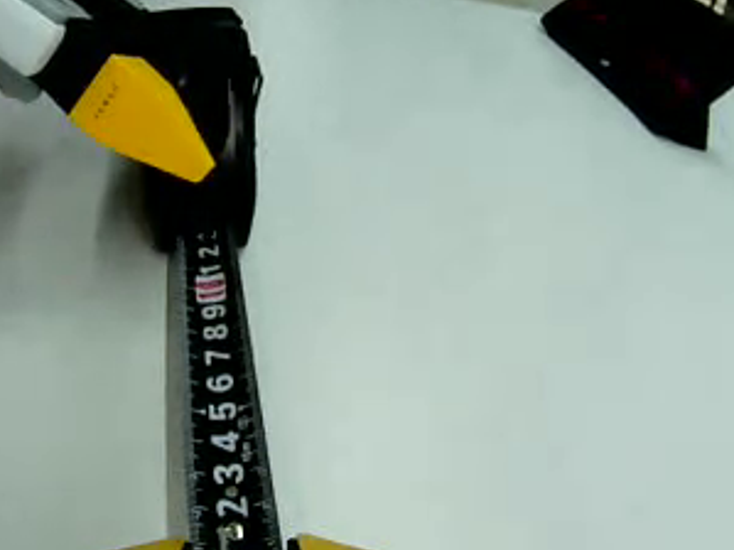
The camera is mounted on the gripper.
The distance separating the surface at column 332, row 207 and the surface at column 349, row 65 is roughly 6.4 inches.
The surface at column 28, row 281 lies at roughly 7.1 inches from the camera.
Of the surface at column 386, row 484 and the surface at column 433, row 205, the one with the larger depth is the surface at column 433, row 205.
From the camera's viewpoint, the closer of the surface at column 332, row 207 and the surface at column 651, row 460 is the surface at column 651, row 460.
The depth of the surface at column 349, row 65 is 13.9 inches.
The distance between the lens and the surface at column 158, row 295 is 7.5 inches.
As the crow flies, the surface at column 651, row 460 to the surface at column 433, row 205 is 6.2 inches.
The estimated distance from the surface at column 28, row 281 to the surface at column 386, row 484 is 6.3 inches.
